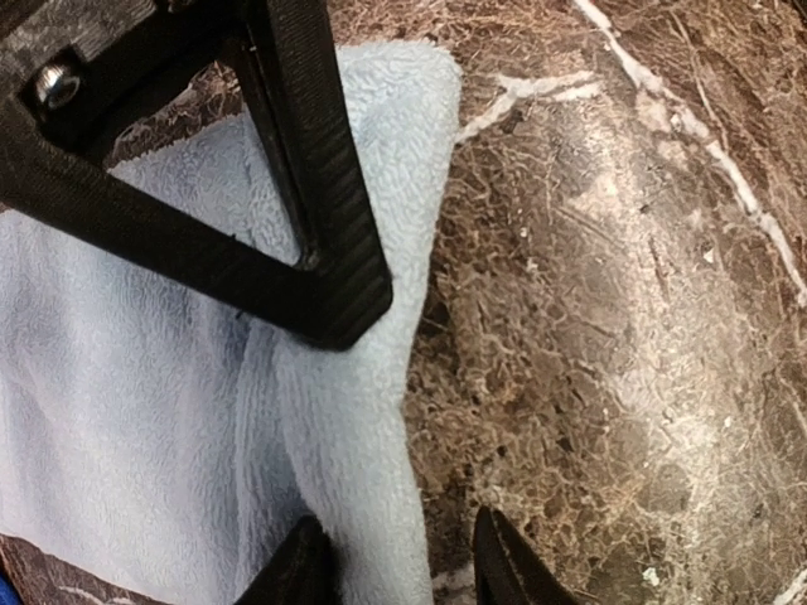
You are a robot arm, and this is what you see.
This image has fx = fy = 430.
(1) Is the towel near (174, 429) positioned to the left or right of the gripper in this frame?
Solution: Left
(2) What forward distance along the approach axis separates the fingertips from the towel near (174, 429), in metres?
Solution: 0.027 m
